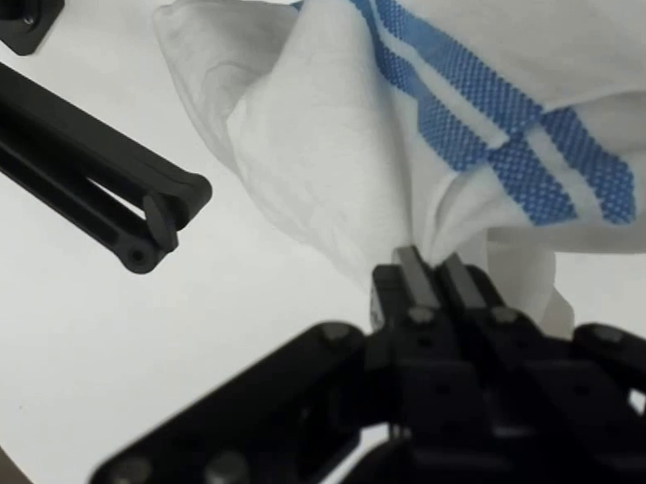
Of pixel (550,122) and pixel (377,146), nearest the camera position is pixel (550,122).
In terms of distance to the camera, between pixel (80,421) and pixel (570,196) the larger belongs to pixel (80,421).
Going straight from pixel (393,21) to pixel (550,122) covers 7.0 centimetres.
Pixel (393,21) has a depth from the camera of 19.9 centimetres.
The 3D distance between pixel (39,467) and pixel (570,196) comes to 79.2 centimetres.
